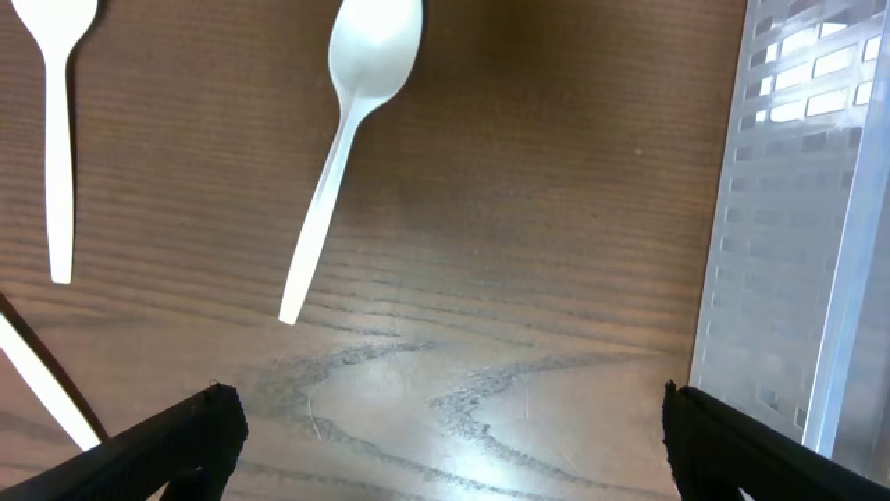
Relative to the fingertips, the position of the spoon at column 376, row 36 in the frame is higher.
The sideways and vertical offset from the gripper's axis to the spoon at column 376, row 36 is 3.1 cm left and 7.0 cm up.
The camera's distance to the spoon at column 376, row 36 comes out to 19.8 cm.
